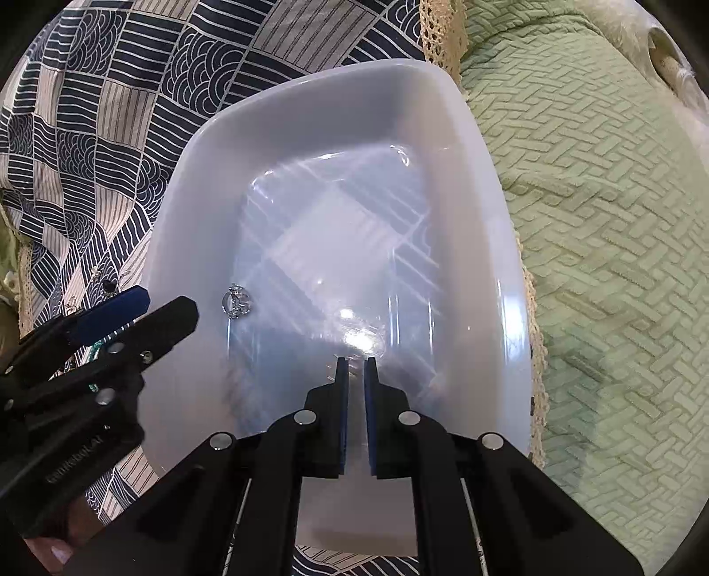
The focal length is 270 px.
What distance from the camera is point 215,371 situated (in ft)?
0.59

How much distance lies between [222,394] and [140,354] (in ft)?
0.37

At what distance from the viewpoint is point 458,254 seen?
0.13 m

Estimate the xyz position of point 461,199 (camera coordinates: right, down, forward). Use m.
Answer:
(0.052, -0.045, 0.117)

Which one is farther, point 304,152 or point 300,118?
point 304,152

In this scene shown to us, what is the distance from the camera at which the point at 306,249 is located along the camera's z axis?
0.20m

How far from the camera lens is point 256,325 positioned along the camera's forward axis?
189mm

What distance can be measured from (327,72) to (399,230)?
0.13m

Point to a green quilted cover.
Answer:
(597, 221)

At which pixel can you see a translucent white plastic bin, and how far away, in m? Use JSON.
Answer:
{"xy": [186, 146], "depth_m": 0.174}

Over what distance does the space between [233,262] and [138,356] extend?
0.14 meters

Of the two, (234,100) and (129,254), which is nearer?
(234,100)

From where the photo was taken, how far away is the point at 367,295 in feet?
0.58

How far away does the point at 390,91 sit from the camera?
15.5cm

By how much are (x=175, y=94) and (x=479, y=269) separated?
27.4cm

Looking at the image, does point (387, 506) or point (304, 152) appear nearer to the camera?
point (387, 506)

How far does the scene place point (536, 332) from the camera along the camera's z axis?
11.7cm

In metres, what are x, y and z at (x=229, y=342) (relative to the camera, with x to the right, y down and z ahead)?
(-0.094, 0.036, 0.190)

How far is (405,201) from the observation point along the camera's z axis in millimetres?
185
